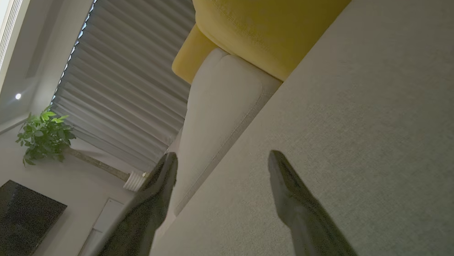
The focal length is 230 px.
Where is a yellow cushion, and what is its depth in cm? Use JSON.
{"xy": [271, 0], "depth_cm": 47.0}
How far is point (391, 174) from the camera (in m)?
0.169
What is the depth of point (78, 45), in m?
3.494
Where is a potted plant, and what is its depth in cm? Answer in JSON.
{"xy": [45, 134], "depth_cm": 314.8}
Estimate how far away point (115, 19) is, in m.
3.381
